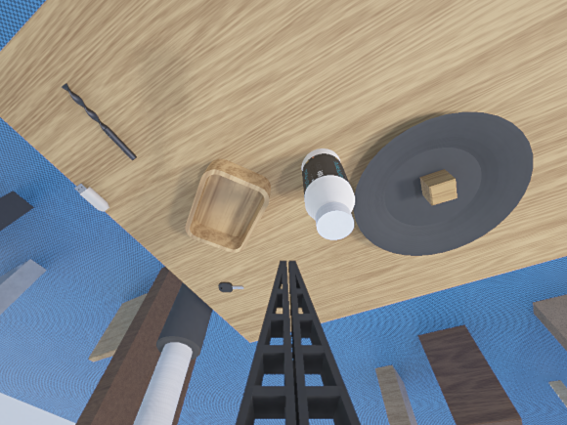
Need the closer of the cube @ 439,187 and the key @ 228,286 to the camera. the cube
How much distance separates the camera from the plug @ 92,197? around 32.4 centimeters
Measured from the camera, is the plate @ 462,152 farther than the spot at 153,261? no
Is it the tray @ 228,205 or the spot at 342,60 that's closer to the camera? the spot at 342,60
